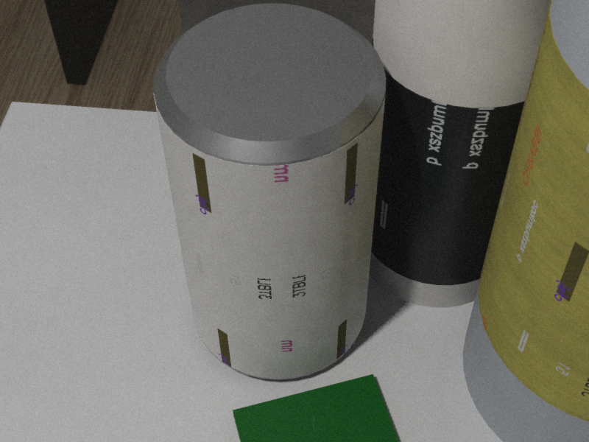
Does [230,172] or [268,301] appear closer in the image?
[230,172]

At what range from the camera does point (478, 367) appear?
1.010ft

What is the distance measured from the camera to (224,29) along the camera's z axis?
26.4 cm

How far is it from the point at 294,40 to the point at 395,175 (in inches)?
2.57

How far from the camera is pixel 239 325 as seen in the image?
300mm

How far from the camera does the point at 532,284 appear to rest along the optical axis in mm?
251

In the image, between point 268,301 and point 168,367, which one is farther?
point 168,367

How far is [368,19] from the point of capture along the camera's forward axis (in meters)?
0.79

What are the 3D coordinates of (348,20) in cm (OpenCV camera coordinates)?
(4.7, -17.6, 78.9)

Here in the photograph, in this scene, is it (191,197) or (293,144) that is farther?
(191,197)

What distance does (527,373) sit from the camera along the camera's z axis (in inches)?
10.84

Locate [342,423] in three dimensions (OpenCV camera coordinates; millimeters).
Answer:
(17, 70, 312)

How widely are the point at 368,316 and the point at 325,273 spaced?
70 millimetres

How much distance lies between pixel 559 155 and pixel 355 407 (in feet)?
0.44

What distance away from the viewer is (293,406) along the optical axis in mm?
317

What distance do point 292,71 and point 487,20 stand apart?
55 millimetres

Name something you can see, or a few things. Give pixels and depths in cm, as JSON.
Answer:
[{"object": "can", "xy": [274, 181], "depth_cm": 24.1}]

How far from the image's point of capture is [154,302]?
13.78 inches
